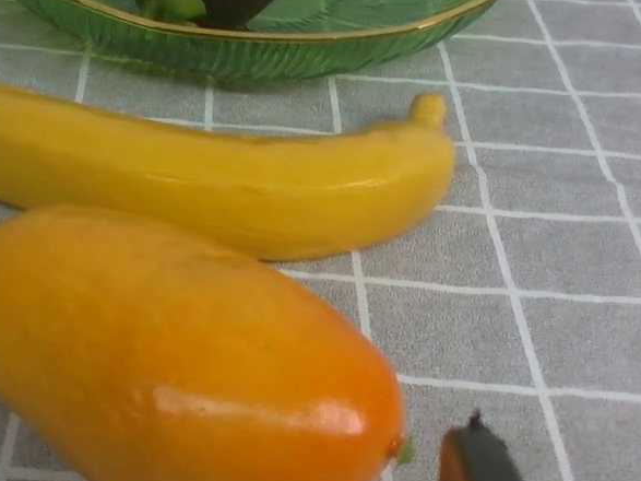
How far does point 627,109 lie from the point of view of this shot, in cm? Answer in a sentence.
Seen from the camera, point 627,109 lies at a depth of 39.7 centimetres.
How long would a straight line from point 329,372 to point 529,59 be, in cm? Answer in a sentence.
The real-world distance between point 329,372 and point 529,59 is approximately 24.6 centimetres.
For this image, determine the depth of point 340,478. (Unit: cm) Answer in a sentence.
Looking through the camera, point 340,478 is about 20.3 centimetres away.
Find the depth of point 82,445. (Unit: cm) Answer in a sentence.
The z-distance from the camera to point 82,445 is 20.4 centimetres.
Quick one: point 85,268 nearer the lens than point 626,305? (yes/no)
Yes.
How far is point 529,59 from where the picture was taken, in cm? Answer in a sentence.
The camera sees point 529,59 at a depth of 41.5 centimetres.
